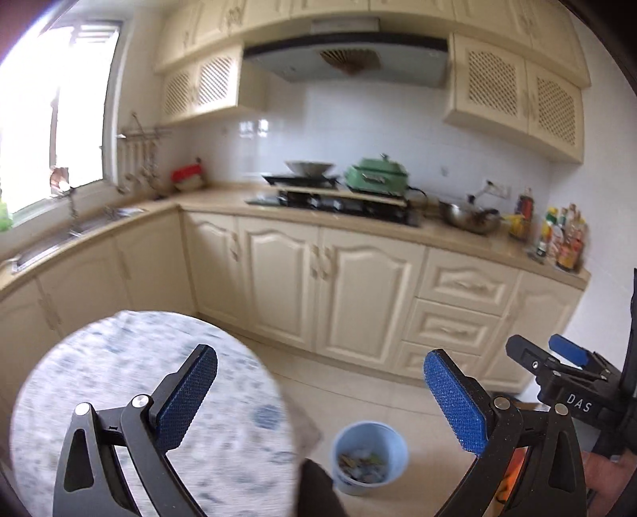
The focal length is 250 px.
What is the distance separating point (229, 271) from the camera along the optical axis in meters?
1.23

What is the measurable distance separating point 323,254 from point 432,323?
54.6 centimetres

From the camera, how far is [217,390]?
0.951ft

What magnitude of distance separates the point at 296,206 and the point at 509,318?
1050 millimetres

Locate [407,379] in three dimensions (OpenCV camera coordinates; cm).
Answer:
(46.0, 53.1, 116.2)

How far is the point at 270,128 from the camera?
1384 mm

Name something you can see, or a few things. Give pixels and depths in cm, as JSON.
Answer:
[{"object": "light blue bin", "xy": [369, 457], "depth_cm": 71.8}, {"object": "blue-and-white patterned cloth", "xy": [126, 361], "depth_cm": 30.0}]

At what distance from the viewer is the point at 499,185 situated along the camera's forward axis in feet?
3.49

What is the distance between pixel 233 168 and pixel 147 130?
0.75m

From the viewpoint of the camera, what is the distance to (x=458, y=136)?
41.03 inches

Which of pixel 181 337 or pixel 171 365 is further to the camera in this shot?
pixel 181 337

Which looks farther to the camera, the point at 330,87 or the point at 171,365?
the point at 330,87

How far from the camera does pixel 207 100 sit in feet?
3.68

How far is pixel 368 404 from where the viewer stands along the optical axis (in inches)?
40.33

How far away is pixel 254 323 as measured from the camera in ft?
4.37

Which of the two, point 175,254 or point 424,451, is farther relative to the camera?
point 175,254

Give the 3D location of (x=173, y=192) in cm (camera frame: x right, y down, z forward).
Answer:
(-107.7, -62.7, 152.4)

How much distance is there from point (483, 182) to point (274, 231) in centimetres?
116.0
